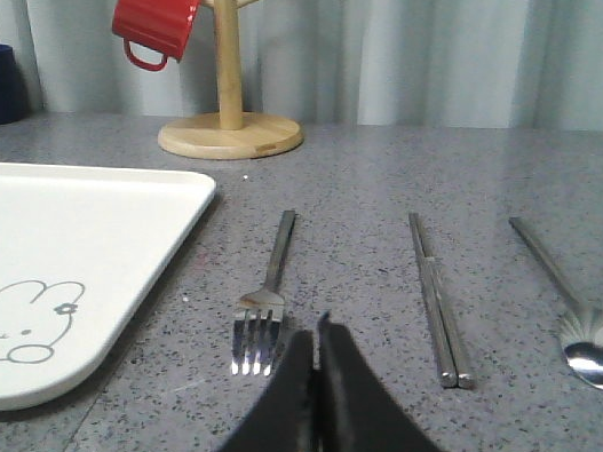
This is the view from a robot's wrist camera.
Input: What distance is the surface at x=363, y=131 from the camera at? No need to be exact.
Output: Roughly 25in.
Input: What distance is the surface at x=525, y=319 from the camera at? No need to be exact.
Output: Roughly 12in.
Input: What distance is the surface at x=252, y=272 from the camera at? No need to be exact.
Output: Roughly 14in.
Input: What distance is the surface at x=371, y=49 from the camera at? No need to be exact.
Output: Roughly 25in.
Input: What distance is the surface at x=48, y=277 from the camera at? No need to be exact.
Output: Roughly 13in.
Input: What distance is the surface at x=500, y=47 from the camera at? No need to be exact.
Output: Roughly 24in.
